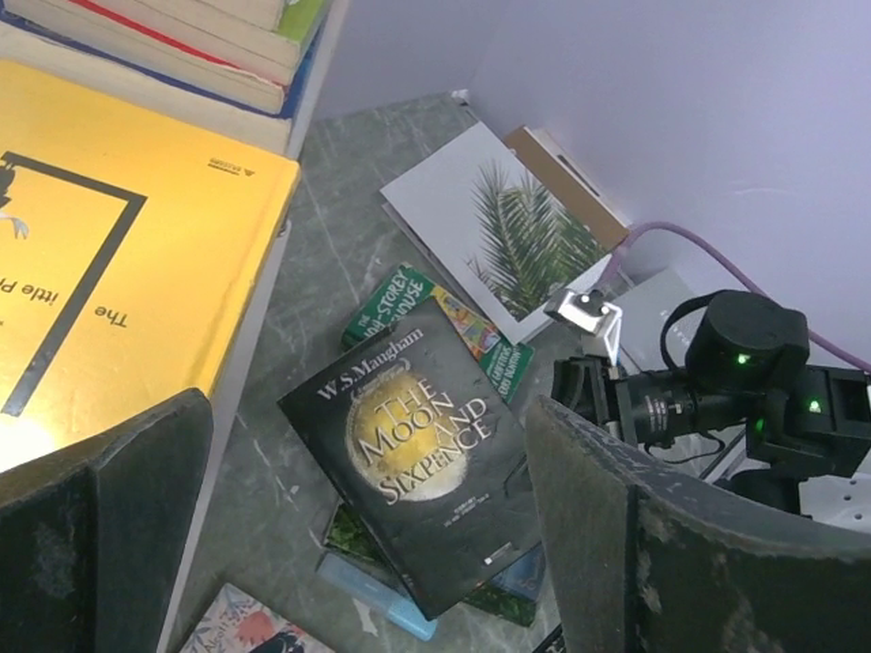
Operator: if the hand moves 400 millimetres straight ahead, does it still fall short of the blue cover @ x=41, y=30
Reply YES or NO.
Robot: NO
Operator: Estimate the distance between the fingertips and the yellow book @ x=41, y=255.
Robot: 157 millimetres
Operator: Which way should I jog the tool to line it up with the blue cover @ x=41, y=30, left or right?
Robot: left
